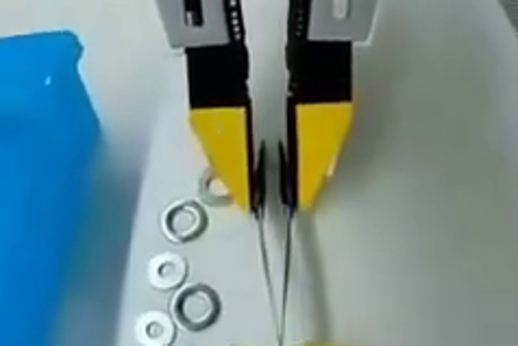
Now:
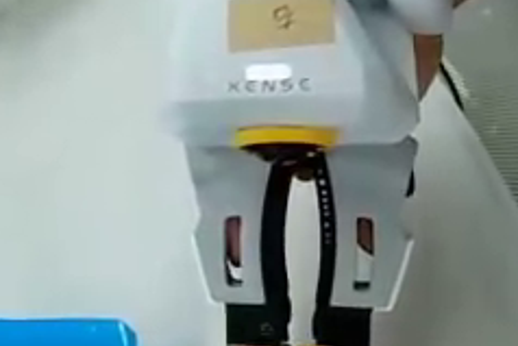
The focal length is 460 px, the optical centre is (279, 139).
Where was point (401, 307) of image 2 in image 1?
[372, 91]
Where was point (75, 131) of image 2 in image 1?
out of view
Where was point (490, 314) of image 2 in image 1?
[469, 117]
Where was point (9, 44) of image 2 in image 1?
out of view
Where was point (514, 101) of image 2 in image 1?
out of view
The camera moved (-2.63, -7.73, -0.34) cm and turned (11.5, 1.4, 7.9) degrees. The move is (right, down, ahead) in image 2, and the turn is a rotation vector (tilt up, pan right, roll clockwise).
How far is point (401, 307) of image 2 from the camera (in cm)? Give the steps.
Match in image 1: (372, 91)
Lens distortion: too large to triangulate
Depth ≈ 23.7 cm
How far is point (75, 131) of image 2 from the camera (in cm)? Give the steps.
Match in image 1: out of view, so can't triangulate
Depth ≈ 38.4 cm
